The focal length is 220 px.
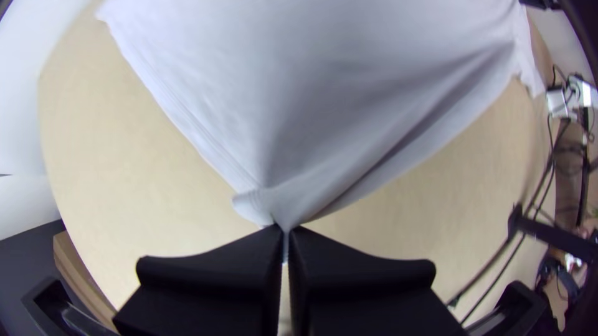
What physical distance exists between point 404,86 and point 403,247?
163 mm

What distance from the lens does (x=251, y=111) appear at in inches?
7.46

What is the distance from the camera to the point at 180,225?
188 millimetres

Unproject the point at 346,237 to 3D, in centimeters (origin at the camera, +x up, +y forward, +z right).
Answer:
(-6.1, 18.4, 5.5)

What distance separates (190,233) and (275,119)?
135mm

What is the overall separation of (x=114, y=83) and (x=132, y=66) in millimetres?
32

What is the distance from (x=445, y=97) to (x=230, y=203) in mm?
241

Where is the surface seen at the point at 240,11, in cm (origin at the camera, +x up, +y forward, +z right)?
(17.0, 18.0, -4.8)

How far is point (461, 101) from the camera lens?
168 millimetres

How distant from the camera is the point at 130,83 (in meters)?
0.180

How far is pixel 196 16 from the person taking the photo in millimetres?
183

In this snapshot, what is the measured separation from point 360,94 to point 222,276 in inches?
7.55

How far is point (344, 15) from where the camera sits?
0.175m

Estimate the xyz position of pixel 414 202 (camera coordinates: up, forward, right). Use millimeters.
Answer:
(-31, 181, 125)

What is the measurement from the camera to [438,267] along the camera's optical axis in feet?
0.606

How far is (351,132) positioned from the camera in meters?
0.185

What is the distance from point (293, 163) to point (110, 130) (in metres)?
0.212

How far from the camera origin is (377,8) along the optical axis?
17.2 centimetres
